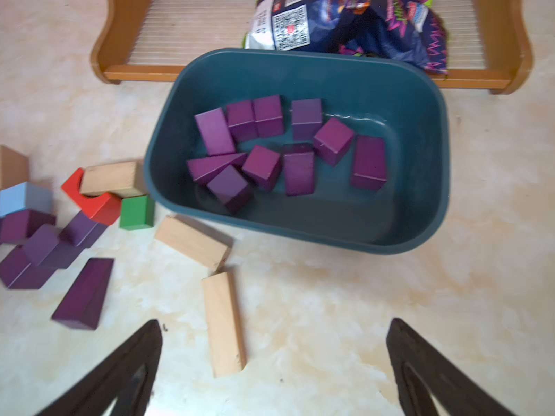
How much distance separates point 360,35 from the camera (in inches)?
9.42

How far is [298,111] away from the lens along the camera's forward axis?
0.789ft

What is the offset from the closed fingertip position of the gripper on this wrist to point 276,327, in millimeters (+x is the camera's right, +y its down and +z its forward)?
(1, 53, 117)

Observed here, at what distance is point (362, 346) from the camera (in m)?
0.20

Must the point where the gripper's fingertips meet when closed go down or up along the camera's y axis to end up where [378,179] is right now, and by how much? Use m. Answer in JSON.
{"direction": "up", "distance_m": 0.073}

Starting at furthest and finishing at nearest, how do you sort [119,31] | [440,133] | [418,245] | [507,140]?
[119,31]
[507,140]
[440,133]
[418,245]

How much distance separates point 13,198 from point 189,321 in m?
0.23

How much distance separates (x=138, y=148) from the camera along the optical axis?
286 millimetres

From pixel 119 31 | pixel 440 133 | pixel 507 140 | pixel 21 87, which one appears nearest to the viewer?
pixel 440 133

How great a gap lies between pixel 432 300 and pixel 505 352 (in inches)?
2.35

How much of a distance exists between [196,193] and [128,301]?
12.0cm

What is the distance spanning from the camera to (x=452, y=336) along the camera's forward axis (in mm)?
202

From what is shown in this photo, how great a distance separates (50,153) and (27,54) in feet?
0.67

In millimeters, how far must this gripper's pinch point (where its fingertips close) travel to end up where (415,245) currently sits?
117

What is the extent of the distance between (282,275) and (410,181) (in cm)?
14.6

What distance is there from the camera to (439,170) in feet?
0.59

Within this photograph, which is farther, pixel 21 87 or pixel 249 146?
pixel 21 87

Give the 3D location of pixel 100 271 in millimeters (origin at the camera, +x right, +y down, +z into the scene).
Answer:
(-182, 61, 236)

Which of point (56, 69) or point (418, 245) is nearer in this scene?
point (418, 245)

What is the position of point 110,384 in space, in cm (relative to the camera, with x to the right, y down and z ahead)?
(-5.1, 5.0, 7.1)

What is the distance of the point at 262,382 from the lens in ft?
0.66

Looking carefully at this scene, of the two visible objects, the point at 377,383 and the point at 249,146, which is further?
the point at 249,146

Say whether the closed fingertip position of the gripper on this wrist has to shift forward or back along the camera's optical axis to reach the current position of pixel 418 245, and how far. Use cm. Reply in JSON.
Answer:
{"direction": "forward", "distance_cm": 6.5}

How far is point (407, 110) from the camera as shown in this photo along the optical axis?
0.742 feet

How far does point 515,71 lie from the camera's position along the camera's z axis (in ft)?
0.76

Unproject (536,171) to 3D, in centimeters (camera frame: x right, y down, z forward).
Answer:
(25.6, -3.4, 23.6)

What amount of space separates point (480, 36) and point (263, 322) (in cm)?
39.8
